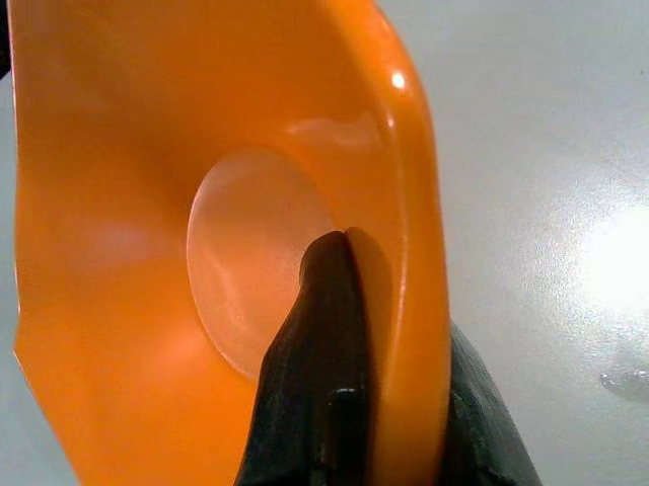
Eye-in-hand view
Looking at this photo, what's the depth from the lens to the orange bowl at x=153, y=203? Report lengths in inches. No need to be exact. about 6 in
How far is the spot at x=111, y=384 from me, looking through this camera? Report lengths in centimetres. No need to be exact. about 17 cm
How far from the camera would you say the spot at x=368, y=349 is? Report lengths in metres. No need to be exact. about 0.06 m
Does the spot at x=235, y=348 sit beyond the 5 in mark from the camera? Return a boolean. true
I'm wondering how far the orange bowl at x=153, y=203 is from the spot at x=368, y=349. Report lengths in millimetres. about 129 mm
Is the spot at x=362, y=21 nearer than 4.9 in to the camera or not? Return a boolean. true
